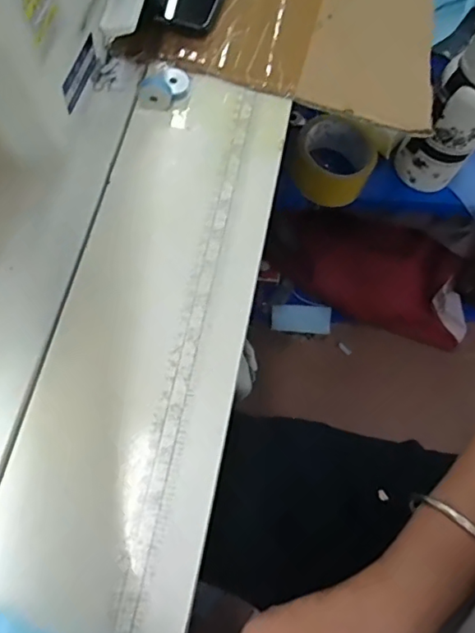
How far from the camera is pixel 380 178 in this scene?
0.705m

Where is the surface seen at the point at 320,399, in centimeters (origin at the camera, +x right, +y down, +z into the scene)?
(17.5, 17.0, 117.8)

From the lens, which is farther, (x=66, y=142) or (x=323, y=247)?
(x=323, y=247)

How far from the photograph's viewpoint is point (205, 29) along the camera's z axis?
17.50 inches

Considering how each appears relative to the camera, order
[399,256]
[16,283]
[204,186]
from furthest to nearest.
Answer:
1. [399,256]
2. [204,186]
3. [16,283]

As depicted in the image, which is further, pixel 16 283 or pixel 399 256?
pixel 399 256

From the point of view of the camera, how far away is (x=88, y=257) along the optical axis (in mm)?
386

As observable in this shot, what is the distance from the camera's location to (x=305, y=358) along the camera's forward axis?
1173mm

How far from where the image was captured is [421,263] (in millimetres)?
1090

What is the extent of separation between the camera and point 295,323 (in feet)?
3.820

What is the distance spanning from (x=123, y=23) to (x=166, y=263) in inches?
6.68

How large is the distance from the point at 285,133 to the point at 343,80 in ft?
0.604

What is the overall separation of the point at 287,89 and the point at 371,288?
72.2cm

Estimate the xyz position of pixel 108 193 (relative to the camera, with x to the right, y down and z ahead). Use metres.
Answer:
(-0.095, -0.092, 0.408)

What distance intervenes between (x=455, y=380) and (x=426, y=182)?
2.061 ft

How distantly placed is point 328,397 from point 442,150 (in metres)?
0.667

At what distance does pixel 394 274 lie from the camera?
3.579 ft

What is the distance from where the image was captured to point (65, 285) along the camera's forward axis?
375mm

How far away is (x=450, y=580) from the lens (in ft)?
0.964

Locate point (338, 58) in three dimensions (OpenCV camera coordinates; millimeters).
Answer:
(104, -267, 551)

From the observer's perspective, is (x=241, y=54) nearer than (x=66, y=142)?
No

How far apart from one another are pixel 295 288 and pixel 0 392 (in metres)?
0.847

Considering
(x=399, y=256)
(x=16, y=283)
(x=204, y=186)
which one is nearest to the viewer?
(x=16, y=283)
